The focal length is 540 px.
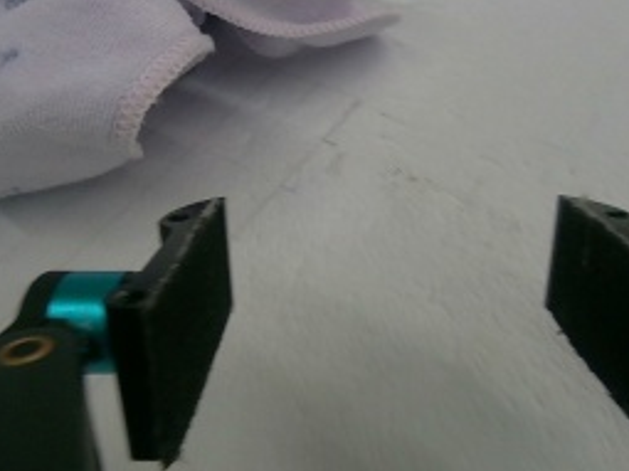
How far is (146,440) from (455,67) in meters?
0.173

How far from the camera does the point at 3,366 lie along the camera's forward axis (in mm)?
62

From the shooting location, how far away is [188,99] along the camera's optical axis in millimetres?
205

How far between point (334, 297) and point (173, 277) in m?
0.077

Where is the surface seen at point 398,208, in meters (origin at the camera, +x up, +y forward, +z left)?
(0.008, 0.162, -0.026)

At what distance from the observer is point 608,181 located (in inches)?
6.26

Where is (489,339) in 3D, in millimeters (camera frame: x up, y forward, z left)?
(-26, 135, -44)

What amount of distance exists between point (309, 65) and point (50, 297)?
0.514 ft

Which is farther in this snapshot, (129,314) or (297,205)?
(297,205)

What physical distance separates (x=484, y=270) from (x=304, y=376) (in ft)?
0.186

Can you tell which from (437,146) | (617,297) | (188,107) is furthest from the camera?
(188,107)

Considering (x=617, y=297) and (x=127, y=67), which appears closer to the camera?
(x=617, y=297)

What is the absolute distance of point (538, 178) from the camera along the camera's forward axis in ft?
0.534

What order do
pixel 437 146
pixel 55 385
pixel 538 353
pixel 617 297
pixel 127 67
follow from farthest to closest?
pixel 437 146
pixel 127 67
pixel 538 353
pixel 617 297
pixel 55 385

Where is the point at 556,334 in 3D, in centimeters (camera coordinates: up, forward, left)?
(-2.5, 13.3, -6.1)

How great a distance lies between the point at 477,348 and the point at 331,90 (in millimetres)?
111

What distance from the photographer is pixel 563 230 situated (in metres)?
0.096

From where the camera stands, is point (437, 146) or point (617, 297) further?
point (437, 146)

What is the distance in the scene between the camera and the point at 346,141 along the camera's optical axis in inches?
7.17

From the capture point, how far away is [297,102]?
7.76 inches

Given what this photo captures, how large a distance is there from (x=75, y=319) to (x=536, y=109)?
0.162 meters

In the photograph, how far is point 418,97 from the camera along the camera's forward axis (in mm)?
191

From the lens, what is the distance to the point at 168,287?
0.074 m
